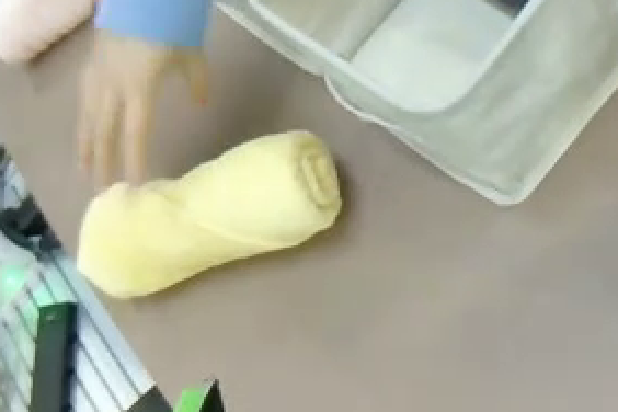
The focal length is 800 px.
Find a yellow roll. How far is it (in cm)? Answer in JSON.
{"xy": [259, 200], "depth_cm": 56.9}
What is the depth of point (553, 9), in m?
0.460
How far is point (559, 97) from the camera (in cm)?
51.5
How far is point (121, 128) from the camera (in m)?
0.592
